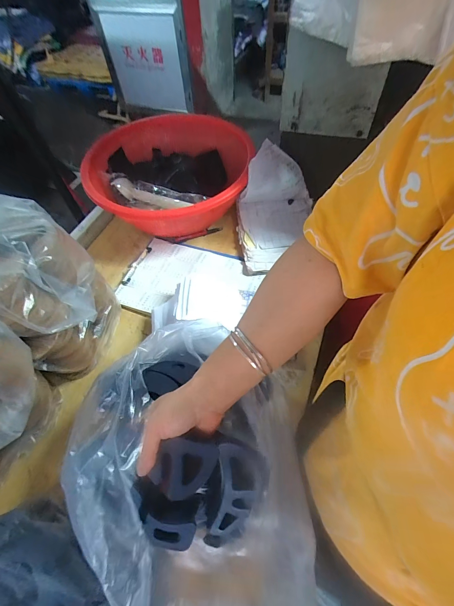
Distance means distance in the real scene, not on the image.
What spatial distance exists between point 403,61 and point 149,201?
56.0 centimetres

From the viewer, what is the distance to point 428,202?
17.6cm

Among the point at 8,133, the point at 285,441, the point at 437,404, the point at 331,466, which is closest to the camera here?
the point at 437,404

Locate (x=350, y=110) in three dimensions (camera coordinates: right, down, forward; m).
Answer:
(0.258, -0.399, 0.599)

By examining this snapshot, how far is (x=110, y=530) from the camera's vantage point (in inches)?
10.13

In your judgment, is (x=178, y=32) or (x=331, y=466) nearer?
(x=331, y=466)

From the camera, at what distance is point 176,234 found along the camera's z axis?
2.316 feet

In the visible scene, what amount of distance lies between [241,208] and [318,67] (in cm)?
32.4

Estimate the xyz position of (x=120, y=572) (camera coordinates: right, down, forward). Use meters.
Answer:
(-0.091, 0.232, 0.248)

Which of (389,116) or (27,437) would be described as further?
(389,116)

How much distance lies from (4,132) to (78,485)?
3.845 ft

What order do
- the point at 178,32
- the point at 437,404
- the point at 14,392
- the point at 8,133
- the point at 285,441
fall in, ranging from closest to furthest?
1. the point at 437,404
2. the point at 285,441
3. the point at 14,392
4. the point at 8,133
5. the point at 178,32

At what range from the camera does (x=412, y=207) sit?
0.186 metres

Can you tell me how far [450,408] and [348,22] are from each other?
623mm

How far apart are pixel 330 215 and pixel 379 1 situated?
0.424m

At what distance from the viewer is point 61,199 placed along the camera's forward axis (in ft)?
3.945

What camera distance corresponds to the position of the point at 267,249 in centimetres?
68.8

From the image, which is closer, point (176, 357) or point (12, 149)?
point (176, 357)

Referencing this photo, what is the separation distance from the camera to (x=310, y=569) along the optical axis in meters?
0.277

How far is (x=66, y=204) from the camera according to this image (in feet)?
3.958

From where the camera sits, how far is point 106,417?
318 millimetres

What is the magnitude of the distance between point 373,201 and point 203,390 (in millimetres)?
225

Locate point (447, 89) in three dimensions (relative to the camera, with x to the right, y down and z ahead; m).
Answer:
(0.126, -0.122, 0.165)
